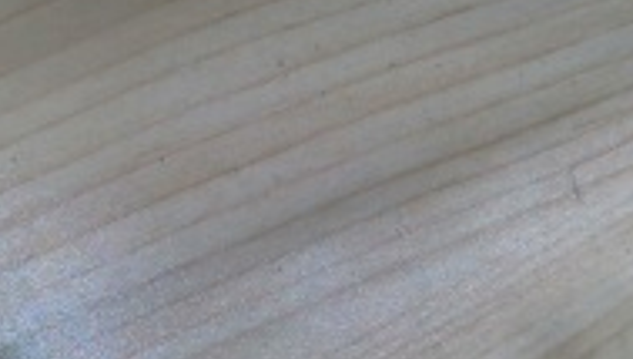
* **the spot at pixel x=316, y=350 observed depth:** 112 millimeters
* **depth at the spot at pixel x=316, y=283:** 118 millimeters
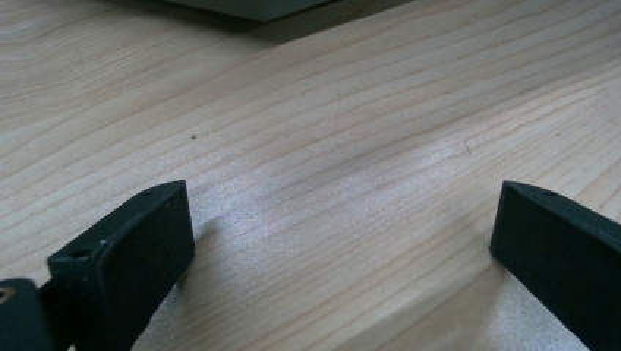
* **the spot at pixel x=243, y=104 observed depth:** 132 millimeters
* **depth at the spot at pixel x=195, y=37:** 149 millimeters
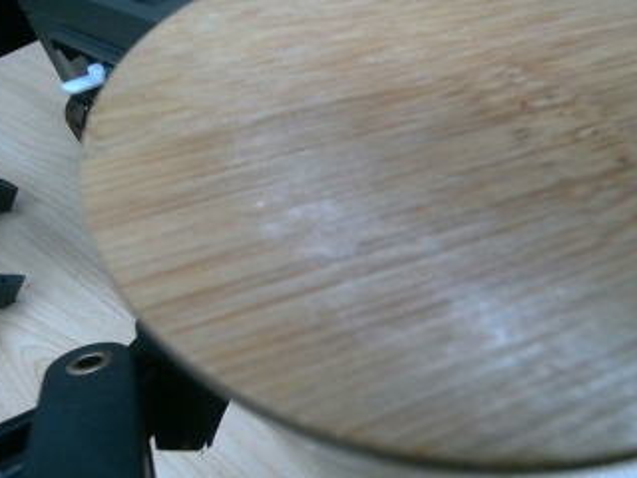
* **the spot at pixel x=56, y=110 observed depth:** 426 millimeters
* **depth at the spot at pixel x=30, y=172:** 371 millimeters
